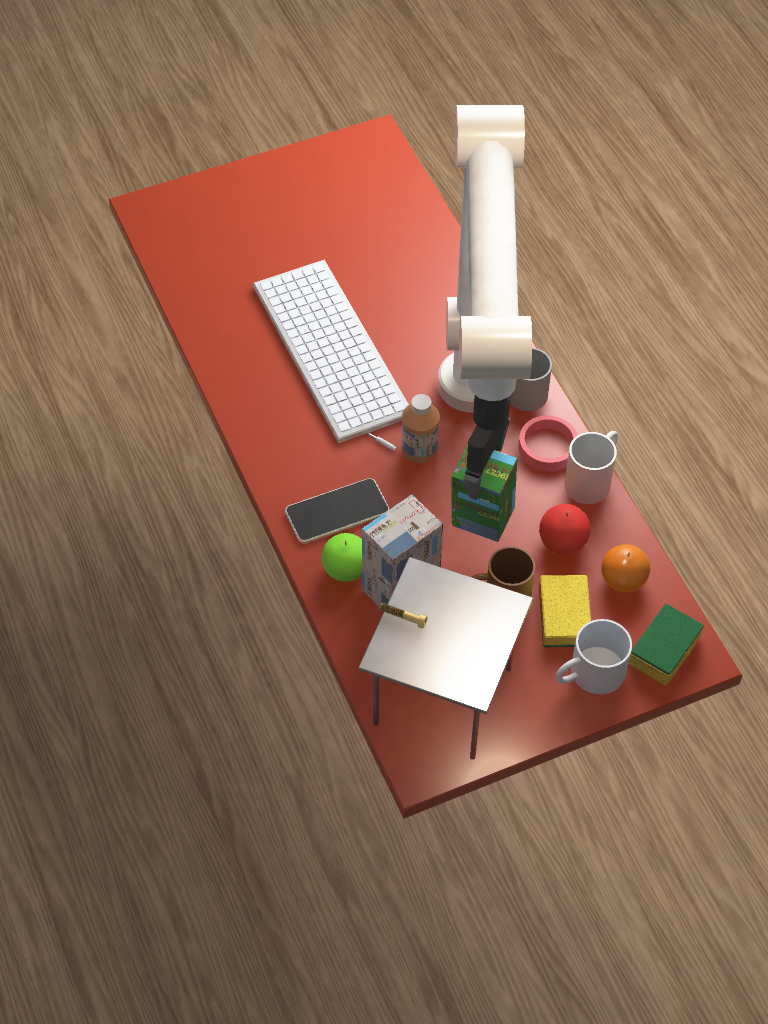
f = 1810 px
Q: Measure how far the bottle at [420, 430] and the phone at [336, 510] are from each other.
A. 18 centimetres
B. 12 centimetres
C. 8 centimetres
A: A.
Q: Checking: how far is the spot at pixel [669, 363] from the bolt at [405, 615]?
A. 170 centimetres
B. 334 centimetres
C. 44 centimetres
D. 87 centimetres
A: A.
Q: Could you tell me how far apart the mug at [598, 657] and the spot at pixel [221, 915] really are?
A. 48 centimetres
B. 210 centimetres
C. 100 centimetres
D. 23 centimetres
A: C.
